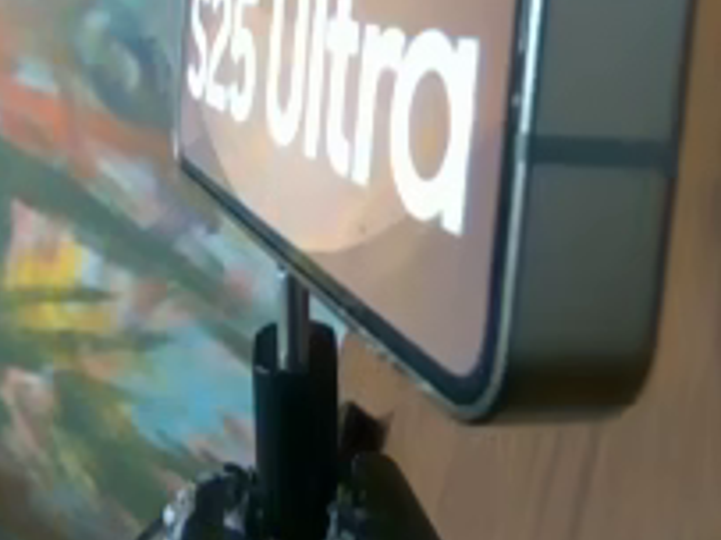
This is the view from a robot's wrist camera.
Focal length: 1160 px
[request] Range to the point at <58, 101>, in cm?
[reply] 107.0 cm
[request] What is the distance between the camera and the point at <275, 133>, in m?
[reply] 0.083 m
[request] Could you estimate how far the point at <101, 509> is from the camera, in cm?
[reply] 171.1 cm
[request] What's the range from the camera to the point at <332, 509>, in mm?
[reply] 86 mm
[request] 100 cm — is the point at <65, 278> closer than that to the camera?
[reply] No
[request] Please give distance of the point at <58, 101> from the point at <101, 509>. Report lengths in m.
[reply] 0.823 m
